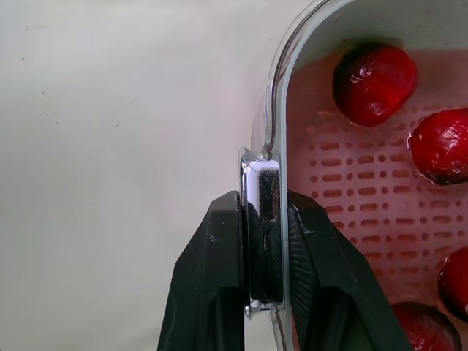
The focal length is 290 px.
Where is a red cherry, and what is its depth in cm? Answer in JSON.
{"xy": [376, 77], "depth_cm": 10.7}
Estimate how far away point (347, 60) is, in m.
0.111
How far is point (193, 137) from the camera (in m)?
0.142
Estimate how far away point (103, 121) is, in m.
0.140
